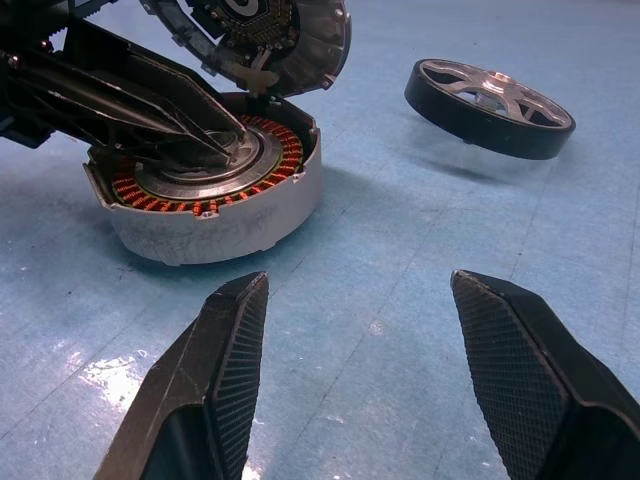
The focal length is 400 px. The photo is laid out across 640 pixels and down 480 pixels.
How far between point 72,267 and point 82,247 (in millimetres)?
11

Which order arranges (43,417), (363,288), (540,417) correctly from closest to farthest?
(540,417) → (43,417) → (363,288)

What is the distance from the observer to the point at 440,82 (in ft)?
0.752

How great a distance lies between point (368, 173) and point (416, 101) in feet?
0.147

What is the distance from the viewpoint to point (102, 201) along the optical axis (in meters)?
0.138

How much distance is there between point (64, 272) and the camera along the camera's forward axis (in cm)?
16.3

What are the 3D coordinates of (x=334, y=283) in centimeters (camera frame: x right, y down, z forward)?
(0.7, 1.7, 15.8)

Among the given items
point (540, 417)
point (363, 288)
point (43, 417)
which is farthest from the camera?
point (363, 288)

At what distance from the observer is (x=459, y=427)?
4.59 inches

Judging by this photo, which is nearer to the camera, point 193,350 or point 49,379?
point 193,350

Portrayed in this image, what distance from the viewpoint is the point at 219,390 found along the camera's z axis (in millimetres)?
63

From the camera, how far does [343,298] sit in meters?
0.153

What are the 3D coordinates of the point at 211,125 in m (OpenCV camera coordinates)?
(-0.045, -0.049, 0.165)

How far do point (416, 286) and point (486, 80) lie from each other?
0.486 feet

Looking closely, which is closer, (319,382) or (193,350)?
(193,350)

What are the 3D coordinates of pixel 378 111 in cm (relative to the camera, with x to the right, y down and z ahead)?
(4.1, -8.9, 27.0)

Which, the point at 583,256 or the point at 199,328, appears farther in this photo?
the point at 583,256

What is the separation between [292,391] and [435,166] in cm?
14.9

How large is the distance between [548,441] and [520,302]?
0.025 m

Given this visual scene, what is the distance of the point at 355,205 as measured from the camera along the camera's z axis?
0.638 feet

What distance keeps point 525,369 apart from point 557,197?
16.2cm

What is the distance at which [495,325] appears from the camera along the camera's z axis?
3.16 inches

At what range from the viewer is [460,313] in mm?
103
